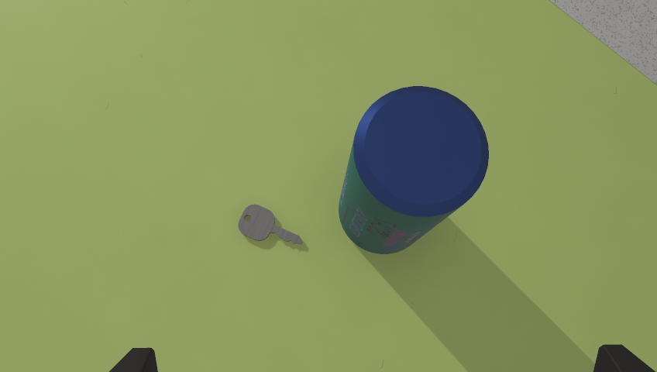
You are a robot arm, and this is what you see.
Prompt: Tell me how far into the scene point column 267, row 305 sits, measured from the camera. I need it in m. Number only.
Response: 0.340

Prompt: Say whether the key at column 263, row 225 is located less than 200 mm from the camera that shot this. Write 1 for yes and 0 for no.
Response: 0

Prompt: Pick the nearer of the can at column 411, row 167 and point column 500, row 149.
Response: can at column 411, row 167

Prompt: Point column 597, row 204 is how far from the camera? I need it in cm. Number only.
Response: 36.0

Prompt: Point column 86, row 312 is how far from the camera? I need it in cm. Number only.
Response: 33.6

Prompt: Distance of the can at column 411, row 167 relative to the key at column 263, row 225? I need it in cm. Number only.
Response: 14.6

